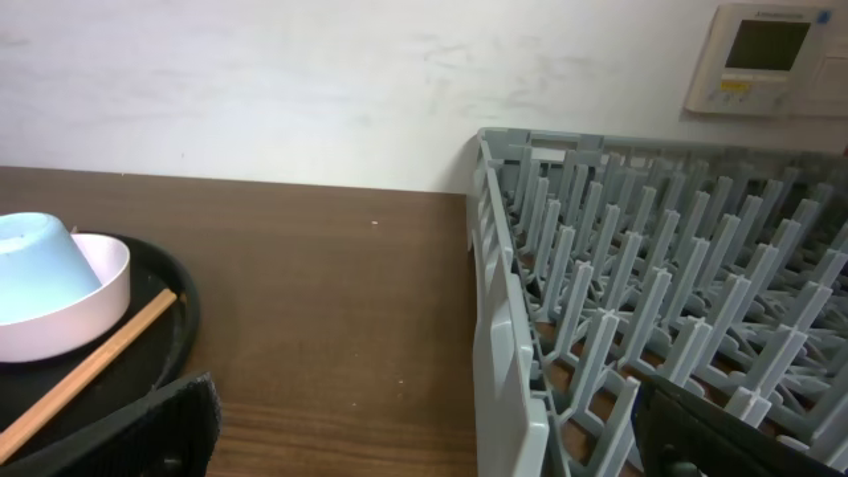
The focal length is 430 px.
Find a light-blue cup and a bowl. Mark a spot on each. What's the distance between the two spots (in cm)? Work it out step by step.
Light-blue cup: at (48, 278), depth ≈ 30.4 cm
Bowl: at (40, 337), depth ≈ 29.7 cm
Gap in the image plane ≈ 4.0 cm
Depth gap = 30.4 - 29.7 = 0.7 cm
Total distance = √(gap in the image plane² + depth gap²) = √(4.0² + 0.7²) = 4.1 cm
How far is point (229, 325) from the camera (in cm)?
36.2
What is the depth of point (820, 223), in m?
0.518
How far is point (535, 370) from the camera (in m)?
0.195
